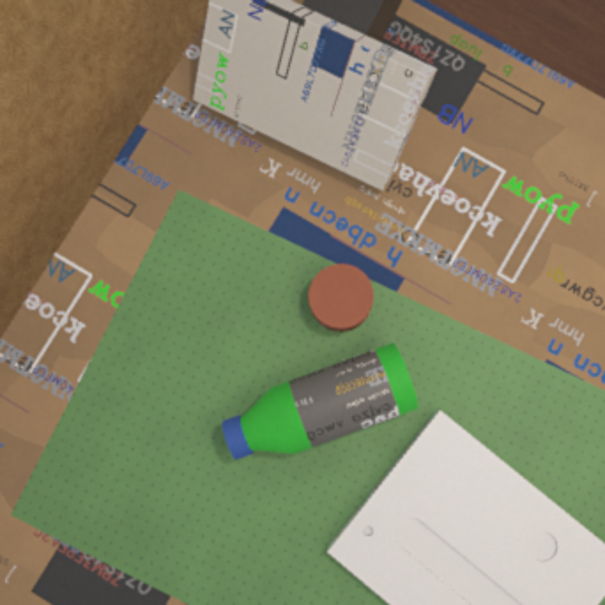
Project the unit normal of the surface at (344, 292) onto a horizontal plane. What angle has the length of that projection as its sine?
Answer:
about 0°
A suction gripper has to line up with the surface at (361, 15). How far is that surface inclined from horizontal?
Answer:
about 1°
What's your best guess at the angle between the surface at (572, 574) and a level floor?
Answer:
about 0°
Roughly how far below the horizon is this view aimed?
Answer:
about 81°
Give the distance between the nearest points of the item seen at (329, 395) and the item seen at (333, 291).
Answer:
about 2.1 centimeters
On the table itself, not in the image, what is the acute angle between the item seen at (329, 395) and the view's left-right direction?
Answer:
about 20°
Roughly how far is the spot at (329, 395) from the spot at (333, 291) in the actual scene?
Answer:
about 8.0 centimeters
